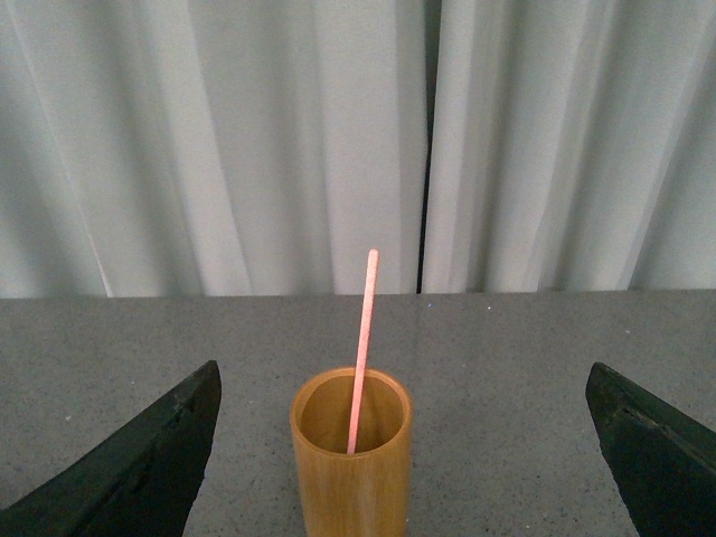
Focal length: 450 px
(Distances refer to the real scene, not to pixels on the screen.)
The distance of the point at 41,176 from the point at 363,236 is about 45.3 centimetres.
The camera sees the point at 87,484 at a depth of 6.4 centimetres.
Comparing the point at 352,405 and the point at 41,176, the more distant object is the point at 41,176.
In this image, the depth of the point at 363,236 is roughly 62.6 centimetres.
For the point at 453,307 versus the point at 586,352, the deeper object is the point at 453,307.
